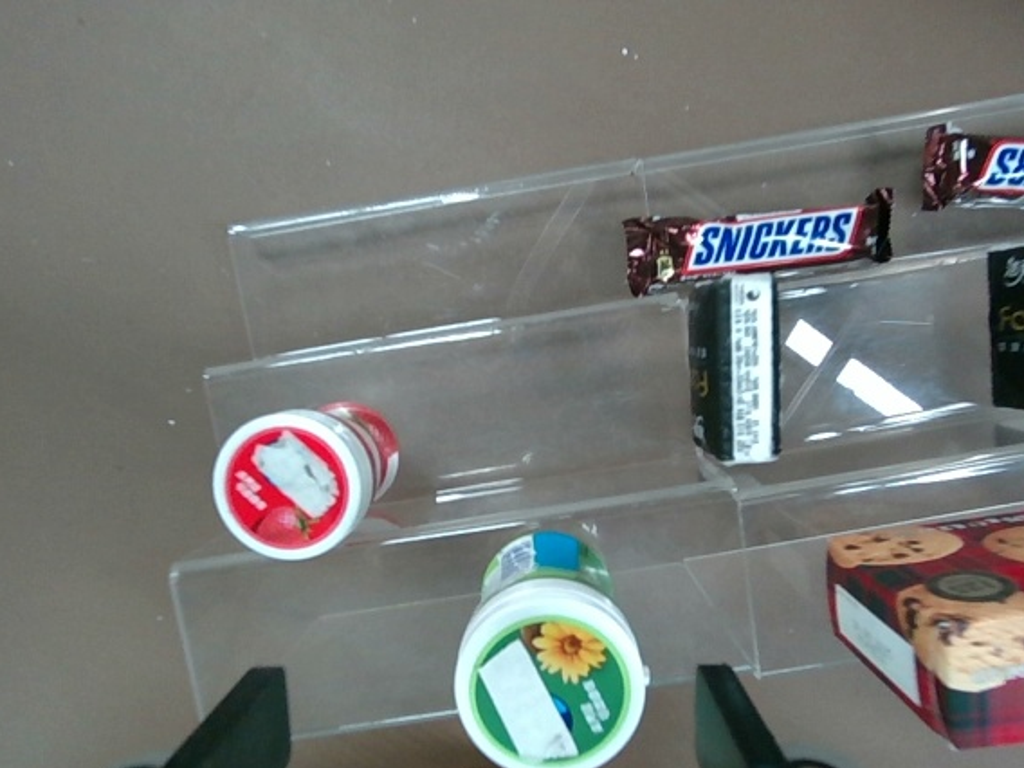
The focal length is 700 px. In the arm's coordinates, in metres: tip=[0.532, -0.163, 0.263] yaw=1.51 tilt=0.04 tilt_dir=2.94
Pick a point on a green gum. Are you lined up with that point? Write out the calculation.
Green gum: pixel (548, 658)
Spot straight below the gripper: (503, 610)
Error right in the picture ≈ 0.012 m
Error up in the picture ≈ -0.013 m
Picture right, in the arm's axes = (cos(yaw), sin(yaw)) = (cos(1.51), sin(1.51)) = (0.061, 0.998)
Picture up, in the arm's axes = (-sin(yaw), cos(yaw)) = (-0.998, 0.061)
Move = error right · picture right + error up · picture up = 0.012 · (0.061, 0.998) + (-0.013) · (-0.998, 0.061) = (0.014, 0.011) m
Goal = tip + move = (0.532, -0.163) + (0.014, 0.011) = (0.546, -0.152) m
Distance to move = √(0.014² + 0.011²) = 0.018 m
Lined up (within 0.02 m)? 0.018 < 0.02, so yes
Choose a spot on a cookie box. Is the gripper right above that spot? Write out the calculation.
Cookie box: pixel (965, 612)
Spot straight below the gripper: (503, 610)
Error right in the picture ≈ 0.132 m
Error up in the picture ≈ -0.005 m
Picture right, in the arm's axes = (cos(yaw), sin(yaw)) = (cos(1.51), sin(1.51)) = (0.061, 0.998)
Picture up, in the arm's axes = (-sin(yaw), cos(yaw)) = (-0.998, 0.061)
Move = error right · picture right + error up · picture up = 0.132 · (0.061, 0.998) + (-0.005) · (-0.998, 0.061) = (0.013, 0.131) m
Goal = tip + move = (0.532, -0.163) + (0.013, 0.131) = (0.545, -0.032) m
Distance to move = √(0.013² + 0.131²) = 0.132 m
Lined up (within 0.02 m)? 0.132 ≥ 0.02, so no
